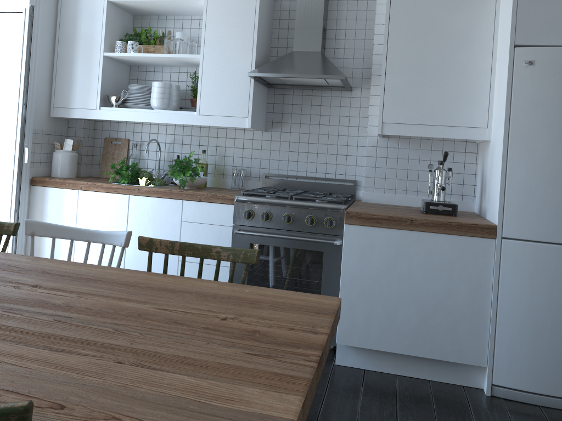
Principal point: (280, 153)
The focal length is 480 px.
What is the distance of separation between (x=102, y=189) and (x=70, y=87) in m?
0.84

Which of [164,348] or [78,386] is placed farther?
[164,348]

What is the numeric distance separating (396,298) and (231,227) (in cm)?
114

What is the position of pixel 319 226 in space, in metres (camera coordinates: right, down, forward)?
(0.23, 0.44, 2.88)

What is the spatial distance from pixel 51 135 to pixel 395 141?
8.42 ft

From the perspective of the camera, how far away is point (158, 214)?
3.28 m

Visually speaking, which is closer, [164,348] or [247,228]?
[164,348]

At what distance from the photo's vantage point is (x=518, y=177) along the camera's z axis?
2466 mm

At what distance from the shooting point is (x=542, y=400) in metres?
2.41

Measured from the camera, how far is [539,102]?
8.02 ft

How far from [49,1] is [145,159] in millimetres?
1365

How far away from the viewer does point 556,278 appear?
240cm

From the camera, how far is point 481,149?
309 cm

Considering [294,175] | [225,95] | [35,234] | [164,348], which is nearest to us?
[164,348]

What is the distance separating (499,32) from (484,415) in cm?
201

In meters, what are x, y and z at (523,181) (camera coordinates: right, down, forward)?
(1.23, 0.14, 2.46)

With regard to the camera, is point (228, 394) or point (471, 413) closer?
point (228, 394)

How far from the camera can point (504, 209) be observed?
97.9 inches

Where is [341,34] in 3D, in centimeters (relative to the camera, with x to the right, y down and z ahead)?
(44, -87, 354)

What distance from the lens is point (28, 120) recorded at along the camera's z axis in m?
3.42

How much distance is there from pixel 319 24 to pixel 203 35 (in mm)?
816

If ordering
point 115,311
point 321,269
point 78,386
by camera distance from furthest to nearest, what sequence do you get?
point 321,269
point 115,311
point 78,386

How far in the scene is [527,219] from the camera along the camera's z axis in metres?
2.45
